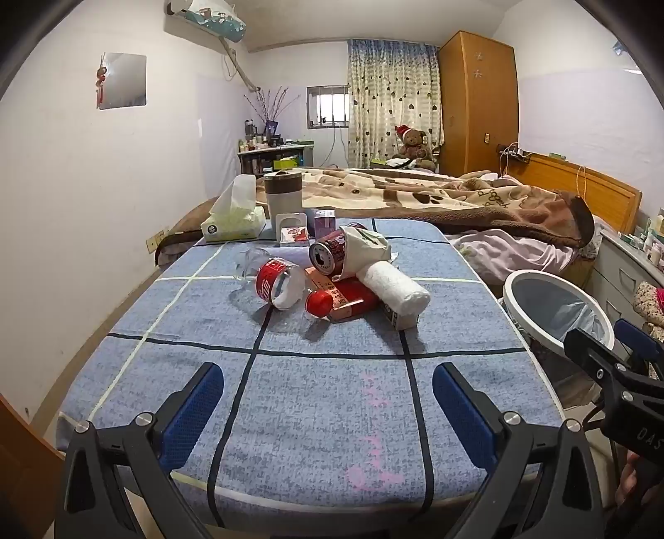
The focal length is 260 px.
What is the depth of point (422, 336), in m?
0.27
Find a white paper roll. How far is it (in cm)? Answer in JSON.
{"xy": [397, 290], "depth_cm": 26.1}
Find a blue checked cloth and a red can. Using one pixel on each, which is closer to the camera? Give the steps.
Blue checked cloth: pixel (342, 440), depth ~ 17.4 cm
Red can: pixel (326, 253), depth ~ 33.2 cm
Compare the depths: 17.4 < 33.2
Closer to the camera: blue checked cloth
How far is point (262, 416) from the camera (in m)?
0.19
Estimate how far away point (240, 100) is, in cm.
200.9
